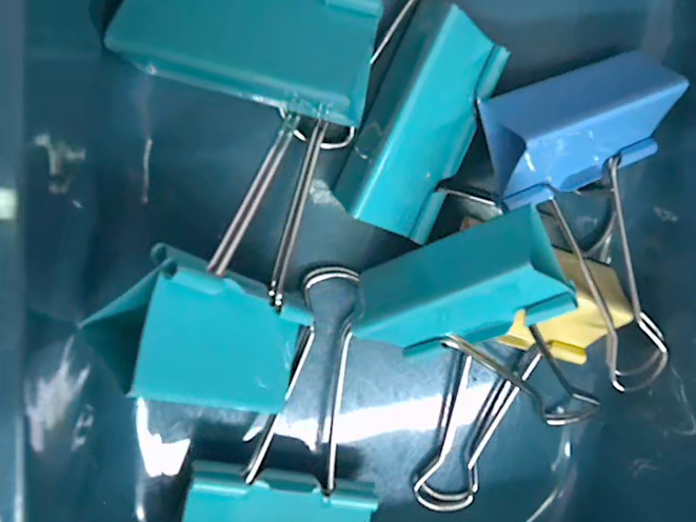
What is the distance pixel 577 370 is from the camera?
0.20 meters

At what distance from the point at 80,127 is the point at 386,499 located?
13.0 centimetres

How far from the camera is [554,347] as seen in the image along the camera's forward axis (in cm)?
19.7

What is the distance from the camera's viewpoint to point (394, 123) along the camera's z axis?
16.0 centimetres

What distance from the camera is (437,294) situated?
167 mm

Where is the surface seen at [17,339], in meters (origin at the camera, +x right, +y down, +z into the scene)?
(-0.048, 0.011, 0.112)

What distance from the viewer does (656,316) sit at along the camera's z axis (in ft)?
0.62

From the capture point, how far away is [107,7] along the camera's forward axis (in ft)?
0.48

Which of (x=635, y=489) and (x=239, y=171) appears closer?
(x=239, y=171)

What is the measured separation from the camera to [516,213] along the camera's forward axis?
6.46 inches

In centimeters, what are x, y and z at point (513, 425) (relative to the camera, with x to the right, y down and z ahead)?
(5.1, 4.7, 21.0)

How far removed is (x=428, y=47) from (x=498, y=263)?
0.05m

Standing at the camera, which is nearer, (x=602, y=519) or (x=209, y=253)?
(x=209, y=253)

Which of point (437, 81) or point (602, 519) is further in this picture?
point (602, 519)

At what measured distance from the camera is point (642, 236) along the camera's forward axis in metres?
0.19

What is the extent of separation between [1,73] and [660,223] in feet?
0.52

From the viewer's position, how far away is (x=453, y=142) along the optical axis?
169 mm

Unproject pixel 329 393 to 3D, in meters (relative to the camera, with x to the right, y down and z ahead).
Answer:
(-0.004, 0.034, 0.196)

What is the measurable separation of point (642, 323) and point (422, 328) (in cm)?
6.2

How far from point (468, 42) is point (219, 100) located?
0.193ft

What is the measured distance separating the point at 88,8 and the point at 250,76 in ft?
0.10
